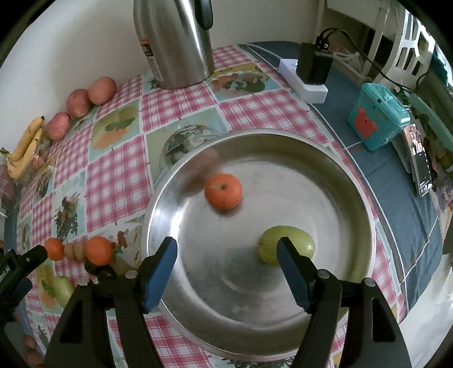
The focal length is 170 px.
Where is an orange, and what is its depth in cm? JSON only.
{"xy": [223, 191], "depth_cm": 16.1}
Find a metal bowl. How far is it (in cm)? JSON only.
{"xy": [181, 320], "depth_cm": 12.0}
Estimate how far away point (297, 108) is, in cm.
22.7
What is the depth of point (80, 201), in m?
0.205
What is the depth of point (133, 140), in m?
0.233
